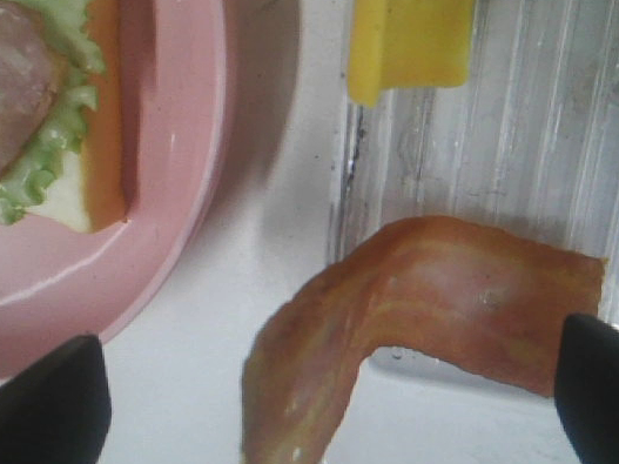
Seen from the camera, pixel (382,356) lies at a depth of 0.184m.
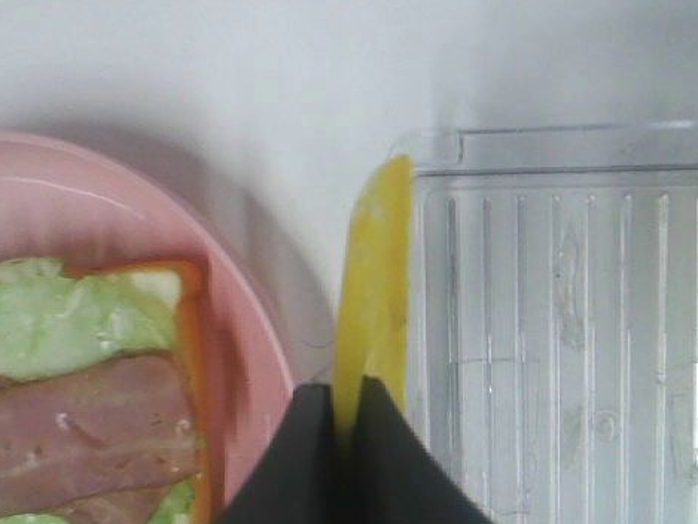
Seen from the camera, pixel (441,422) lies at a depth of 0.262m.
